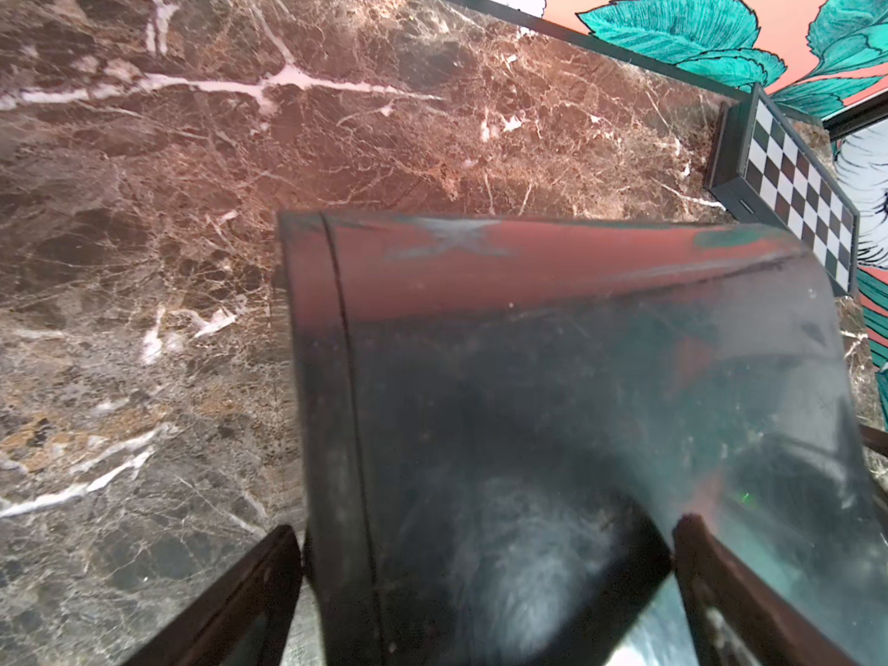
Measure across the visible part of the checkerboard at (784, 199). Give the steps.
Physical size ≈ 26.1 cm
Edges: (722, 121), (854, 286)
Size in the image = √((854 - 722)² + (286 - 121)²) = 211 px
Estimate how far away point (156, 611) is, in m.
0.190
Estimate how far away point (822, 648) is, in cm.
5.9
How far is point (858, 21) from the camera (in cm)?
46.4
